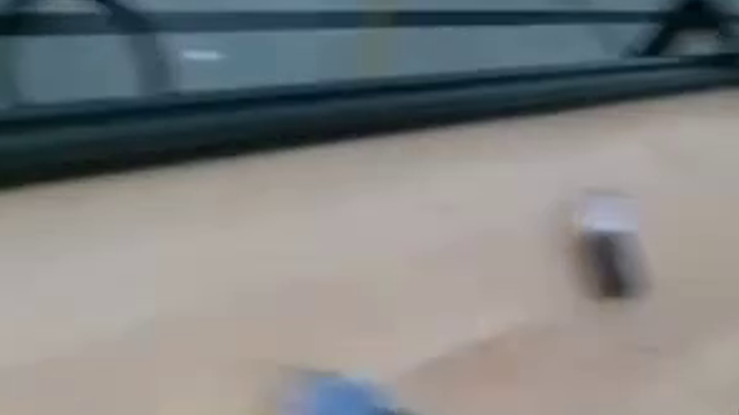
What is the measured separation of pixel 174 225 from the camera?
30.0cm

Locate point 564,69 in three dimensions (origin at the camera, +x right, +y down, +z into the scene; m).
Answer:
(0.112, -0.079, 0.470)

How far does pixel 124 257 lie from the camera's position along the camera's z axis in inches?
11.09

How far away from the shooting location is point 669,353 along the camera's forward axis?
35.6 centimetres

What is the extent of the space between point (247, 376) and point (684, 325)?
0.219m

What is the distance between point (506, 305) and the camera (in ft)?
1.106

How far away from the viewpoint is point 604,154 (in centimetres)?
45.6

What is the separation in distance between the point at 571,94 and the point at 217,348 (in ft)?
0.924

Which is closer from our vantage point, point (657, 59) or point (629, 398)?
point (629, 398)

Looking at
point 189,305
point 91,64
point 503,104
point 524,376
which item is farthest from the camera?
point 91,64

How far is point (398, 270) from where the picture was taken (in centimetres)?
32.8

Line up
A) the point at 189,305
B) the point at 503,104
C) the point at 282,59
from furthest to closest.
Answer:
the point at 282,59
the point at 503,104
the point at 189,305

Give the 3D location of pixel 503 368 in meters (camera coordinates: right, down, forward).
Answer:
(0.053, 0.063, 0.311)

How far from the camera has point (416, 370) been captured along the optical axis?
0.964 ft

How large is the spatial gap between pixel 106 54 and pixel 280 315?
1482 millimetres

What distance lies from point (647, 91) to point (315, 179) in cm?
27.4

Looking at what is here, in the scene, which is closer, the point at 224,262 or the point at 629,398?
the point at 224,262

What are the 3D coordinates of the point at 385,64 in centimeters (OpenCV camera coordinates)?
(4.6, -35.1, 207.7)

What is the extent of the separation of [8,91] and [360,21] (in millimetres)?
944

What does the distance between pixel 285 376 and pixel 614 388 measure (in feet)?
0.467

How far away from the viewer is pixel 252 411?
0.844 ft

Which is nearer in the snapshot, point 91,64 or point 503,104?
point 503,104

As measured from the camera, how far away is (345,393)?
0.847ft
